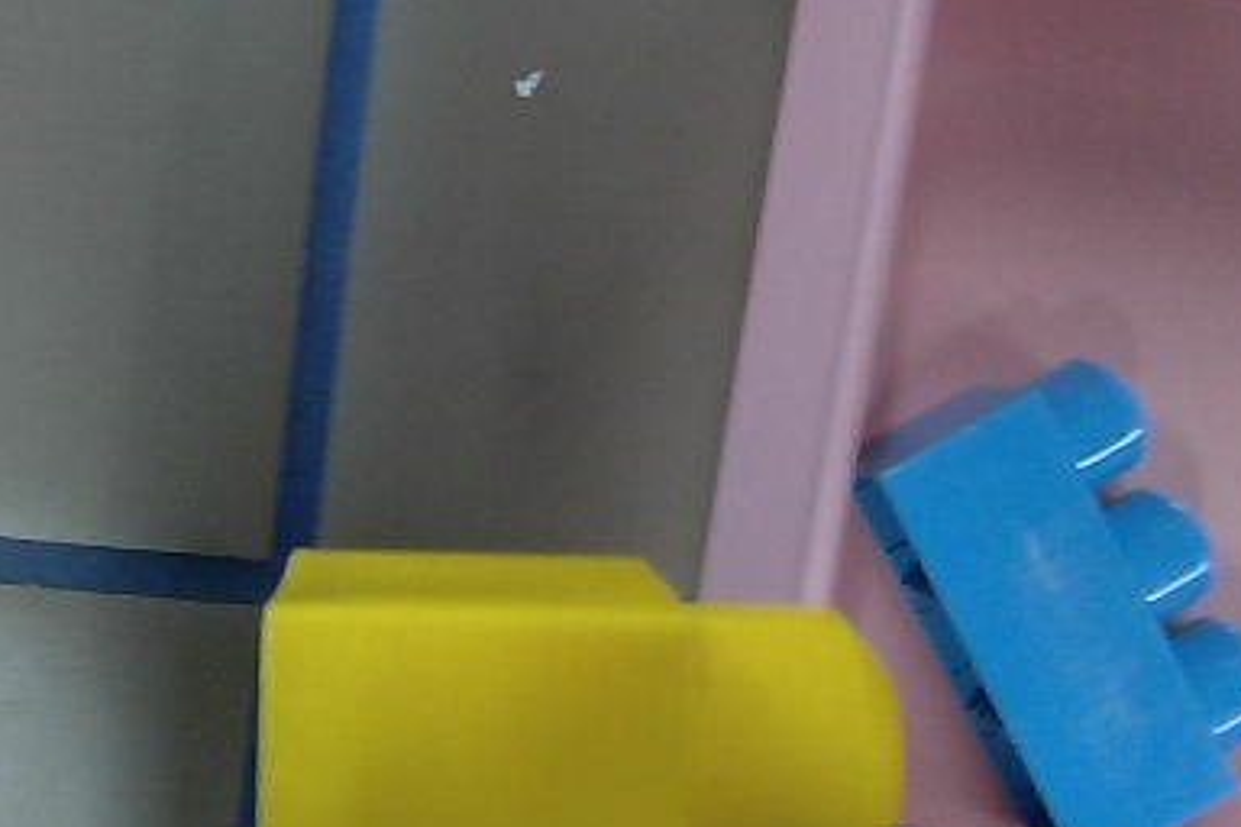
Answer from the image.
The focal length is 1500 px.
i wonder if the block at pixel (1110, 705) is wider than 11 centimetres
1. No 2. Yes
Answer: 1
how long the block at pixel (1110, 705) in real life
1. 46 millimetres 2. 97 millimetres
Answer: 2
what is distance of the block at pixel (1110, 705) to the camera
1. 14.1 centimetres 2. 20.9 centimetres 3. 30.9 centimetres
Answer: 3
